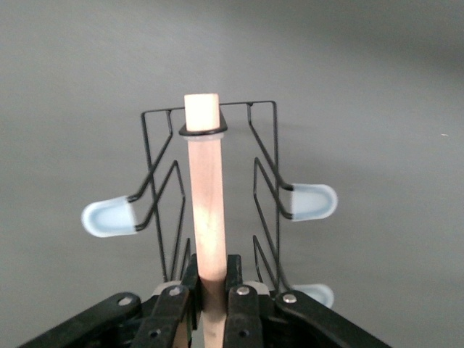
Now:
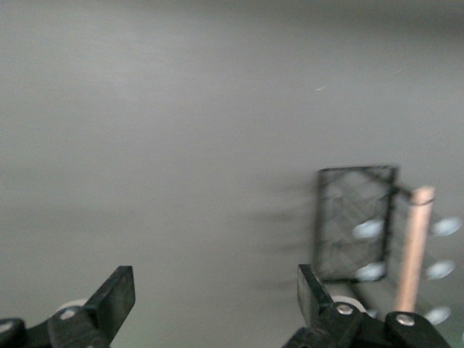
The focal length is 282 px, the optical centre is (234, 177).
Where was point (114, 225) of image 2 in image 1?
hidden
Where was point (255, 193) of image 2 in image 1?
[354, 231]
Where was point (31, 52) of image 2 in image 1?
[149, 61]
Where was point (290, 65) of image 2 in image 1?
[418, 108]
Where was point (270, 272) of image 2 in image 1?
[351, 308]
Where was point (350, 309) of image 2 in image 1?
on the gripper
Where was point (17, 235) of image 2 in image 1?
[96, 250]
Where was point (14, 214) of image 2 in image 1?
hidden
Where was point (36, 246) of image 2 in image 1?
[115, 263]
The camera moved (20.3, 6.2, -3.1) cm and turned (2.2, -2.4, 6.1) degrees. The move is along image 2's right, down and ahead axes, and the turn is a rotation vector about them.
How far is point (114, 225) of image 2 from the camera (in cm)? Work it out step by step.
Same point in image 1: hidden, so can't triangulate
Estimated depth ≈ 51.8 cm
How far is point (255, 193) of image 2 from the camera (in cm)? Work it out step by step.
Same point in image 1: (354, 231)
Lens distortion: small
Without the rotation = (354, 231) rotated by (-2.2, 2.4, -6.1) degrees = (375, 229)
Shift in x = 375 - 255 = 120 px
Pixels from centre = 375 - 234 = 141 px
Depth = (focal length * move right - pixels from centre * move ahead) / shift = (282 * 20.3 - 141 * (-3.1)) / 120 = (5724.6 - (-437.1)) / 120 = 6161.7 / 120 = 51.3 cm
